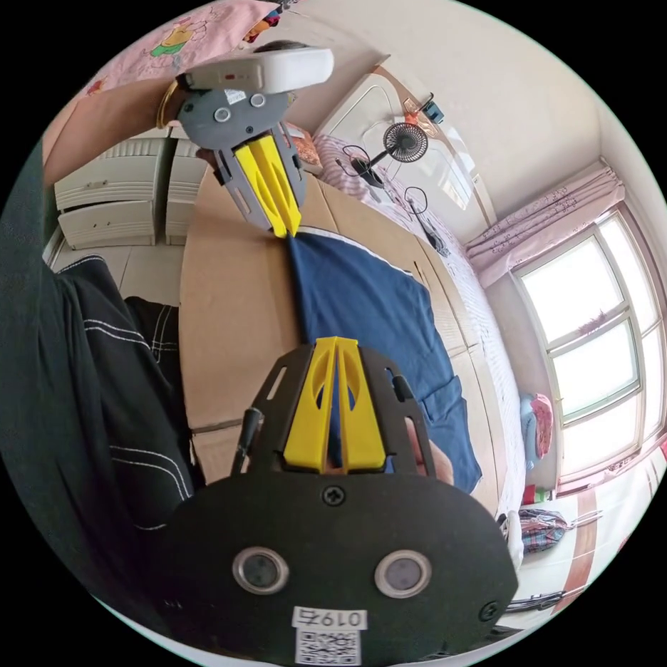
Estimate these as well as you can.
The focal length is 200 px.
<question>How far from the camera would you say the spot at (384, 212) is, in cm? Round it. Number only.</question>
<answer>112</answer>
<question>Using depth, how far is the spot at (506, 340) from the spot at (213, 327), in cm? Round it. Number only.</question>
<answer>432</answer>
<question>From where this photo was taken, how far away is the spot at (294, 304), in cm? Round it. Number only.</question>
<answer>41</answer>
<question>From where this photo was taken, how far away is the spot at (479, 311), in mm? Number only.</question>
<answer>2029</answer>
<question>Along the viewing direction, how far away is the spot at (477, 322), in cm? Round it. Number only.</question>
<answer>178</answer>
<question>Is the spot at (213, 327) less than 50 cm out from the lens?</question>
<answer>yes</answer>
